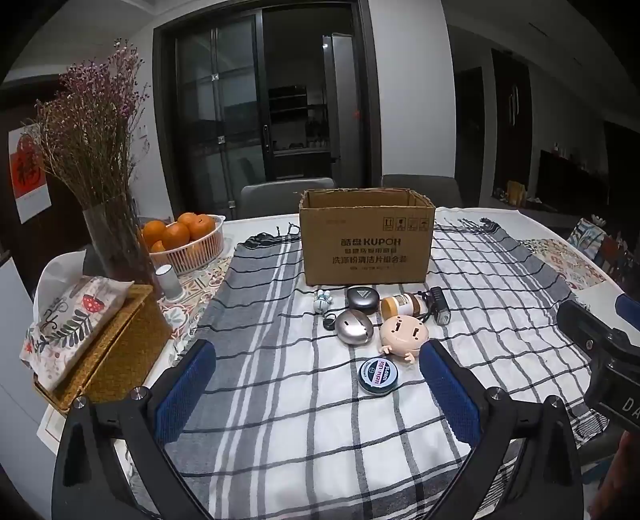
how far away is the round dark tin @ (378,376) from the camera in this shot 26.5 centimetres
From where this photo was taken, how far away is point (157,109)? 117.8 centimetres
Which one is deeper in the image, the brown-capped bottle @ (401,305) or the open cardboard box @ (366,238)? The open cardboard box
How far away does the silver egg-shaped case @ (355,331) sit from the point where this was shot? 32.3 centimetres
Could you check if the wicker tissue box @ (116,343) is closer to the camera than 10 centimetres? No
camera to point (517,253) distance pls 50.3 centimetres
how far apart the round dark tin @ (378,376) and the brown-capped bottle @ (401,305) 12.0 centimetres
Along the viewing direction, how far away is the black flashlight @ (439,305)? 34.8 centimetres
